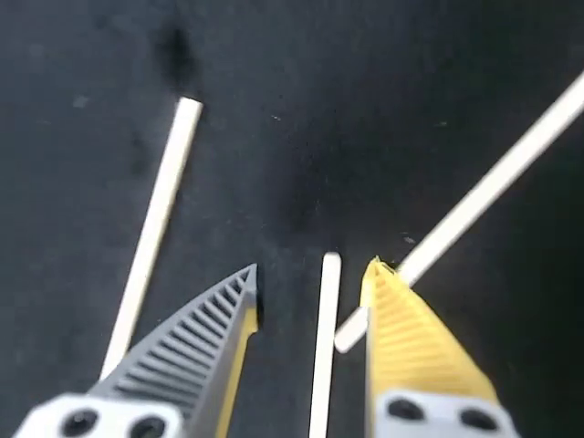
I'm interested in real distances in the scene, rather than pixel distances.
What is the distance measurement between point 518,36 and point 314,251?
0.087 m

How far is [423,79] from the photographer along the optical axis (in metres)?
0.123

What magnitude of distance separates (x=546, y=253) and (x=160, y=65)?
13.4 cm

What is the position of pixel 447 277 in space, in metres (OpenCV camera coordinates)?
(0.053, 0.020, 0.133)

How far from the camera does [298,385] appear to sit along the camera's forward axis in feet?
0.483

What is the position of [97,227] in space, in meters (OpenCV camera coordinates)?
(-0.064, 0.005, 0.144)

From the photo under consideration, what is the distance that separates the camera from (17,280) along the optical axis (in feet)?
0.498

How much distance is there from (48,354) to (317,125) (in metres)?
0.131

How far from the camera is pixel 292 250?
0.138 meters

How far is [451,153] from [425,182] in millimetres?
11

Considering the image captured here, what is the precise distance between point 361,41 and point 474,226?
0.066 meters

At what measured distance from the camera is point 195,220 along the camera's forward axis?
140 millimetres

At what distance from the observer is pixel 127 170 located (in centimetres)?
13.9

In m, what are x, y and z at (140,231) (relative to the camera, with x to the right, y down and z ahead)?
(-0.049, 0.006, 0.144)

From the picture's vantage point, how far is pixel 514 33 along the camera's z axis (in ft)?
0.387

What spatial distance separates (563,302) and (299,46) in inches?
4.51

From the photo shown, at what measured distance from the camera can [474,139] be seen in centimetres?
12.5

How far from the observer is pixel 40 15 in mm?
133
